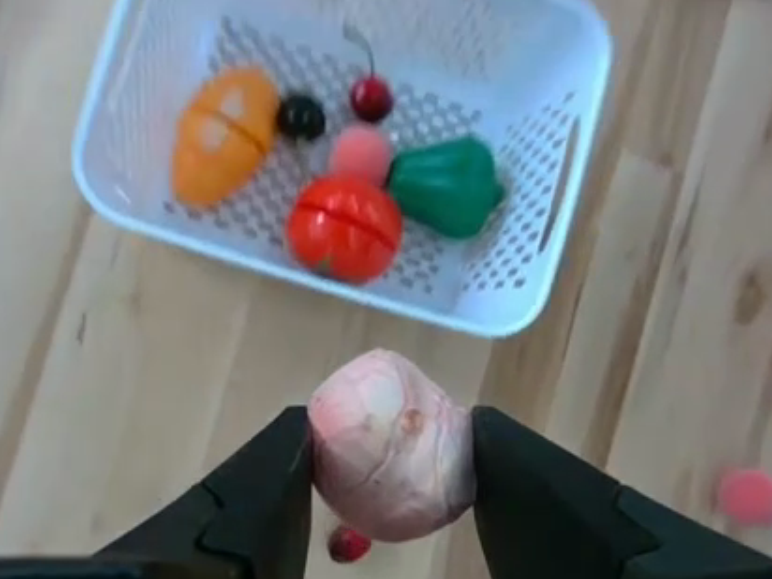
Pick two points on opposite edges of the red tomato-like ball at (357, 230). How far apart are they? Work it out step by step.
Actual span ≈ 5.1 cm
Edge pixels: (294, 204), (398, 248)
Span in pixels = √((398 - 294)² + (248 - 204)²) = 113 px
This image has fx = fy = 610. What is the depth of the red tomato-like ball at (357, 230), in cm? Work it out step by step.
Depth = focal length × actual span / span in pixels = 610 × 5.1 / 113 = 27.5 cm
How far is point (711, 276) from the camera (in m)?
0.361
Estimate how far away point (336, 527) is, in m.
0.325
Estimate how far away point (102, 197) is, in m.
0.227
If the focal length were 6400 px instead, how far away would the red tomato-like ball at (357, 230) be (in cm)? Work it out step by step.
Depth = focal length × actual span / span in pixels = 6400 × 5.1 / 113 = 288.8 cm
